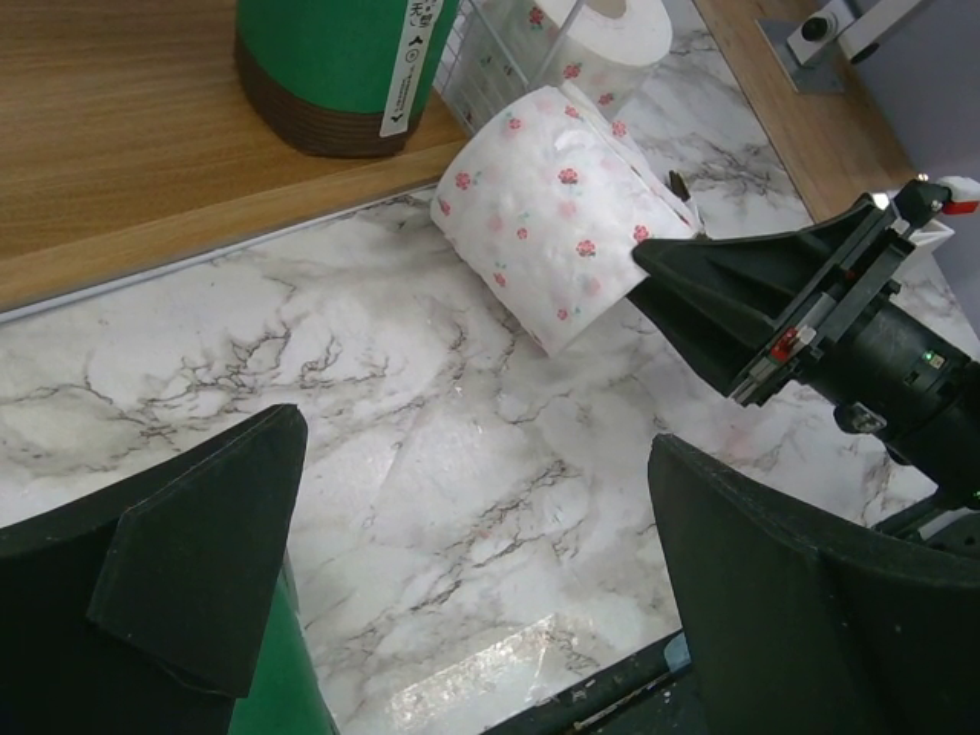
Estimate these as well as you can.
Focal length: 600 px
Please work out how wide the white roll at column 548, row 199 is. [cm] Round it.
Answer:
11
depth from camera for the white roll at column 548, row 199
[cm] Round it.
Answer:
31
